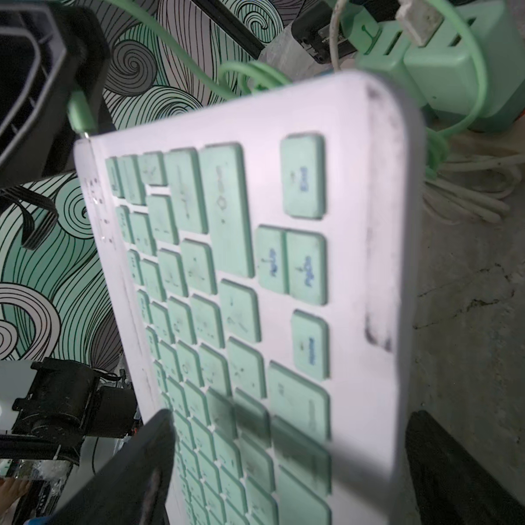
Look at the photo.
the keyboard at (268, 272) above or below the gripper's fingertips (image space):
above
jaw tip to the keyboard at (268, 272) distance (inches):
2.2
